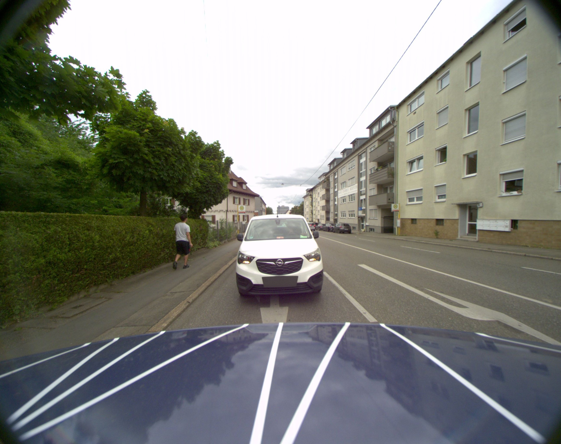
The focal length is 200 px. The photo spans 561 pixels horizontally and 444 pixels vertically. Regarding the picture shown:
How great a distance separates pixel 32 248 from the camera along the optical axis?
2991 millimetres

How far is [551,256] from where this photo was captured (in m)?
8.53

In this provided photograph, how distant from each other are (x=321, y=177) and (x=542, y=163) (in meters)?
48.7

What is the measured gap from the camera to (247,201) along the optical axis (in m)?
35.2

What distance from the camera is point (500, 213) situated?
1137 cm

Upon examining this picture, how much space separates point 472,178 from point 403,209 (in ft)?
23.8

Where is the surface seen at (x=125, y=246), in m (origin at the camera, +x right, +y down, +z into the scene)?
(-3.77, 0.54, 4.76)

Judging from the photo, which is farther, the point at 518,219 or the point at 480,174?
the point at 480,174

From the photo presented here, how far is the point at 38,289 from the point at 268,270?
3.58 m

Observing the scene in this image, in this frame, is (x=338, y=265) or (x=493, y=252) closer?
(x=338, y=265)

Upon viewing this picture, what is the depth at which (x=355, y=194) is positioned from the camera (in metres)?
31.9

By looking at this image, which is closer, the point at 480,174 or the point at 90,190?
the point at 90,190

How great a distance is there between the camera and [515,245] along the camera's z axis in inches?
422

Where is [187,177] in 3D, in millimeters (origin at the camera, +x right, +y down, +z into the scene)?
(-3089, -1528, 6432)

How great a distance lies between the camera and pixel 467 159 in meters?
13.4

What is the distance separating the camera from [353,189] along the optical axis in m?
32.8

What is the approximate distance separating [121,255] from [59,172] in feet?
21.9

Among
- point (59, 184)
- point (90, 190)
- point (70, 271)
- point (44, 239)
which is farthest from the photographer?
point (90, 190)

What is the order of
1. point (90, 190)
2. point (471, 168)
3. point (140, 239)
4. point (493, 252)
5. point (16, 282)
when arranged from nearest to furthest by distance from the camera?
point (16, 282) → point (140, 239) → point (90, 190) → point (493, 252) → point (471, 168)

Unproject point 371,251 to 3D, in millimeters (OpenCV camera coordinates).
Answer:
(4756, 1445, 10448)

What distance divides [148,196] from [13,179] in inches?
209

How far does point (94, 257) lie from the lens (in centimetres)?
399

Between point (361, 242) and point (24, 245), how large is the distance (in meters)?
16.2
